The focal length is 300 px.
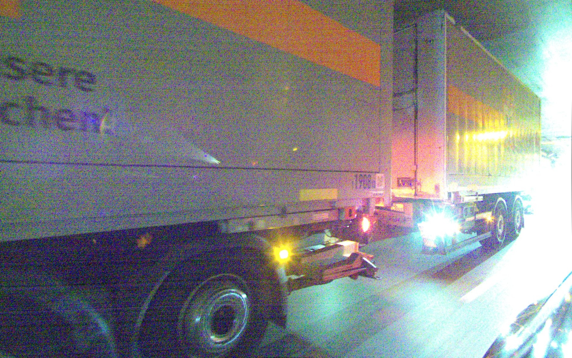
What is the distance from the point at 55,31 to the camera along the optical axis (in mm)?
1382

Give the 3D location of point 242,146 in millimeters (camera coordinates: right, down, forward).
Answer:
(-287, -196, 2117)

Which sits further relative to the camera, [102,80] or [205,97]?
[205,97]

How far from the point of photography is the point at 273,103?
2.28 metres

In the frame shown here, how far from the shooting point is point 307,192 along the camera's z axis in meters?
2.49

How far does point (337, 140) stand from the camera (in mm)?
2798

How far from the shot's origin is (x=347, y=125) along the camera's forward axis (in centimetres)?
288

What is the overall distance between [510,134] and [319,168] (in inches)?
253

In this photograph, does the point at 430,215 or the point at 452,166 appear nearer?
the point at 452,166

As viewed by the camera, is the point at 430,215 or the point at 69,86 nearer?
the point at 69,86

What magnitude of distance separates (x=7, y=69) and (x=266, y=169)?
4.85 feet

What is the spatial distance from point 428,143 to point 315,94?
2864 millimetres

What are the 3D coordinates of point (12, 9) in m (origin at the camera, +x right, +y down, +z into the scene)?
(-1.18, -0.70, 1.29)

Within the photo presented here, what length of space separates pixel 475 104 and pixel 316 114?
13.6 ft

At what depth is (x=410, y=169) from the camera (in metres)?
4.84

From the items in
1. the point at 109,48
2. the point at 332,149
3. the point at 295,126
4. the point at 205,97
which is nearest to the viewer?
the point at 109,48

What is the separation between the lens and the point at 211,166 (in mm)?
1899

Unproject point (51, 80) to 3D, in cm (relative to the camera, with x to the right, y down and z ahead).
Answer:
(-105, -42, 135)

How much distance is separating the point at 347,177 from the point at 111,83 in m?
2.08

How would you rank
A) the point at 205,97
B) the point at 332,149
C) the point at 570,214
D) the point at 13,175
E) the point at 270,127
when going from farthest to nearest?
the point at 570,214
the point at 332,149
the point at 270,127
the point at 205,97
the point at 13,175

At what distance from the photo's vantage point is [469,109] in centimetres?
480

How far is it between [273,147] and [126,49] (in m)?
1.13

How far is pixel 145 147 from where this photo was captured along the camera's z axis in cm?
167
